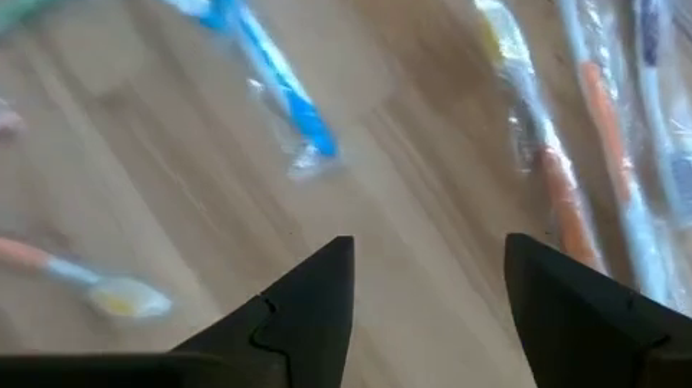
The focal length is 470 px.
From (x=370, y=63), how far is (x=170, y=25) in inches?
3.93

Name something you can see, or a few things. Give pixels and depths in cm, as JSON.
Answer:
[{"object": "blue brush", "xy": [252, 49], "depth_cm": 21.6}, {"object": "orange-handled brush", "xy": [545, 150], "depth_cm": 18.9}]

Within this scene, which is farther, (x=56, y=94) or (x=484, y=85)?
(x=56, y=94)

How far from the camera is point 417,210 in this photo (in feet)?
0.669

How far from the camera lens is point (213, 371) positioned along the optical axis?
4.1 centimetres

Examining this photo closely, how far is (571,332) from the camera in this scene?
0.239ft

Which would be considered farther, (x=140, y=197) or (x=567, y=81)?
(x=140, y=197)

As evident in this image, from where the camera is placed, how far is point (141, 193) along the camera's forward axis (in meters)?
0.233

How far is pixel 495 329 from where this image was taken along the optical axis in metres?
0.198

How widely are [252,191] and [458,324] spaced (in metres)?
0.110

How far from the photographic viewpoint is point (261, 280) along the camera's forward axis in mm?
221

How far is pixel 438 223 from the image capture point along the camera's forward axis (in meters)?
0.202

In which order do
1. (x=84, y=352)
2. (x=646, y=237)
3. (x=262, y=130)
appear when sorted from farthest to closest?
(x=84, y=352)
(x=262, y=130)
(x=646, y=237)

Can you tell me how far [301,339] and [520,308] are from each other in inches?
1.98

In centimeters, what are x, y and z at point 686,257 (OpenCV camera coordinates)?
(13.9, 2.6, 17.7)

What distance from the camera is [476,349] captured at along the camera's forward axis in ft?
0.655

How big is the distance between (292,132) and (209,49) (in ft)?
0.189

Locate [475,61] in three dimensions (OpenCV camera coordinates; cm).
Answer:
(5.7, -5.8, 19.6)
